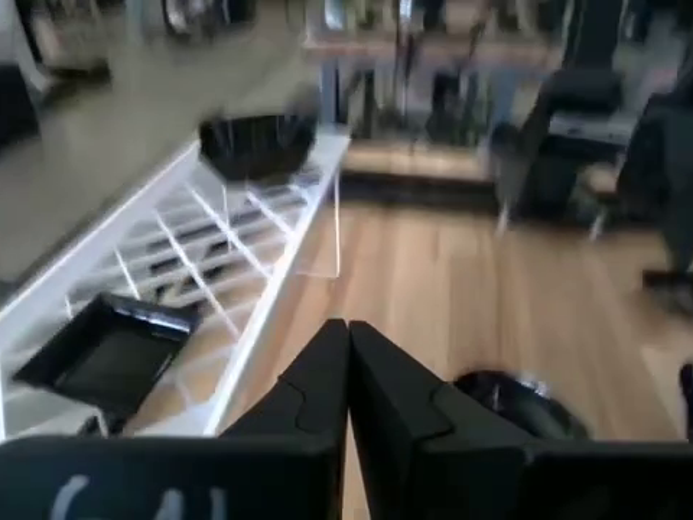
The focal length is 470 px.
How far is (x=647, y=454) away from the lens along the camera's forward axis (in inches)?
1.46

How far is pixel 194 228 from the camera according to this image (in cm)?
27.5

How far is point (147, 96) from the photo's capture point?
3.710 meters

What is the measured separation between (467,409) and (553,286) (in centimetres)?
47.0

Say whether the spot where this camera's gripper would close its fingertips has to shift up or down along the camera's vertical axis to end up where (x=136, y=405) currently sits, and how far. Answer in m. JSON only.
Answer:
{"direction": "down", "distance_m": 0.033}

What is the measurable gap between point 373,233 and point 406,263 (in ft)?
0.230

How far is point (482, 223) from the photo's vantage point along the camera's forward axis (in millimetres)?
597

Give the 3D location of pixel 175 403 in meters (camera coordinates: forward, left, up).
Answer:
(0.354, 0.134, -0.112)

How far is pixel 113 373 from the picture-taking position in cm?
17.8

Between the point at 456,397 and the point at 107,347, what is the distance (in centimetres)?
16.8

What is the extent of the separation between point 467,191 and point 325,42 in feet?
3.811

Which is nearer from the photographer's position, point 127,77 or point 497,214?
point 497,214

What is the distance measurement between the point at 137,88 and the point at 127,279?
4215 millimetres

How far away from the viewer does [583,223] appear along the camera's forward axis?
591 millimetres

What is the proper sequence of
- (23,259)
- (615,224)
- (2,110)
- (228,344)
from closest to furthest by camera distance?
(228,344) → (615,224) → (23,259) → (2,110)

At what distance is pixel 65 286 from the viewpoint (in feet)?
0.713

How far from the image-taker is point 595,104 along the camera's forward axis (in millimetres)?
507

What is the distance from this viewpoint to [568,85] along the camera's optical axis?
52.2 centimetres

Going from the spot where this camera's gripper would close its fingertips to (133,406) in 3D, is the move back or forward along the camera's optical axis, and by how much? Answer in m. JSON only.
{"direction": "forward", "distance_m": 0.057}

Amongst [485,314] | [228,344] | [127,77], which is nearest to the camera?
[228,344]

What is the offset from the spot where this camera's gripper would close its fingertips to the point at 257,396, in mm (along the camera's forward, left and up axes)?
(255, 72, -87)

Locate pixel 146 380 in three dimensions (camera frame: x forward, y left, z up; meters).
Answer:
(0.177, 0.078, -0.047)

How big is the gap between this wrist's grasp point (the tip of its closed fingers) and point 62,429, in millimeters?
121

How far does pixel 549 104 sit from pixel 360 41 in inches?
46.30

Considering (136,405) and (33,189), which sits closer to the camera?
(136,405)

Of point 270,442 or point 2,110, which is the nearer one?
point 270,442

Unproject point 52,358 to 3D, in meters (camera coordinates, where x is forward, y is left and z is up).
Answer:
(0.173, 0.115, -0.039)
